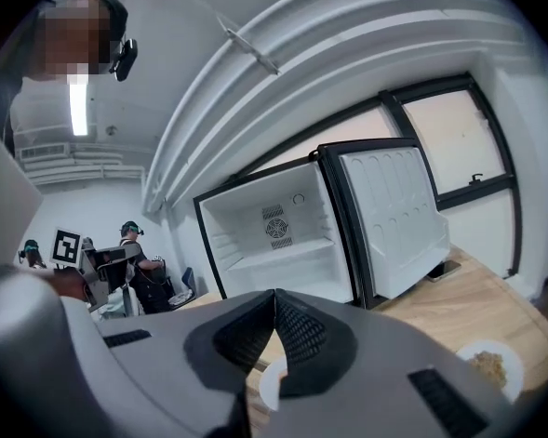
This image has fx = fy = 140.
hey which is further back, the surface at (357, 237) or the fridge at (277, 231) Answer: It's the fridge at (277, 231).
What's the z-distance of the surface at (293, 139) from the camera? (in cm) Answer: The surface at (293, 139) sits about 116.2 cm away.
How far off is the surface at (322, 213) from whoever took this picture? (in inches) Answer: Its depth is about 16.8 in.
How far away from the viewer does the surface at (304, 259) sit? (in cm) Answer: Roughly 56.8 cm from the viewpoint.
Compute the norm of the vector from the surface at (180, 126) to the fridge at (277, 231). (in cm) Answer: The distance is about 109.3 cm.
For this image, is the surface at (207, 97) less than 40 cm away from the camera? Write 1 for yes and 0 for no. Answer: 0
